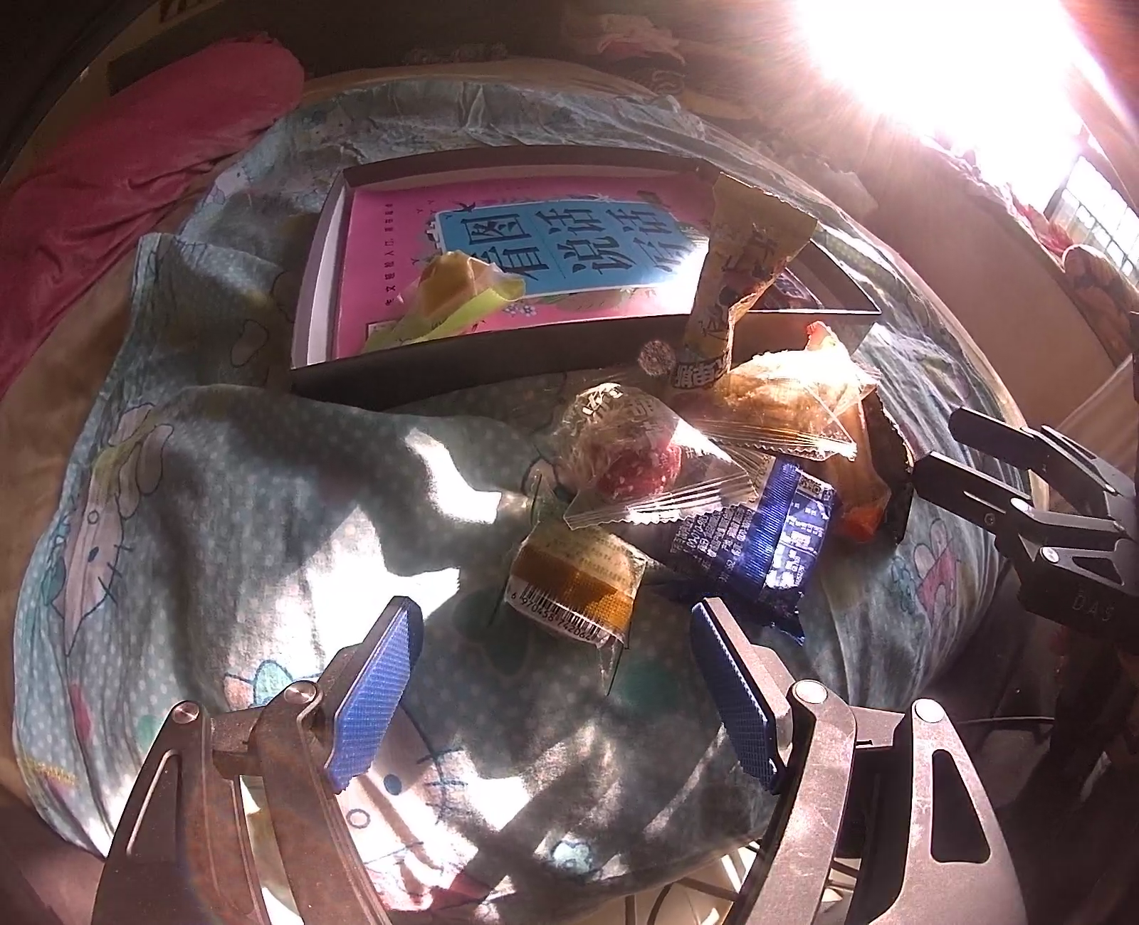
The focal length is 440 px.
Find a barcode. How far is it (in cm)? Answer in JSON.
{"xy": [527, 598], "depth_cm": 11.9}
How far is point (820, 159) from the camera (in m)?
0.98
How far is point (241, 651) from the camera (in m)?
0.11
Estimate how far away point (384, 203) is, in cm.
24.3
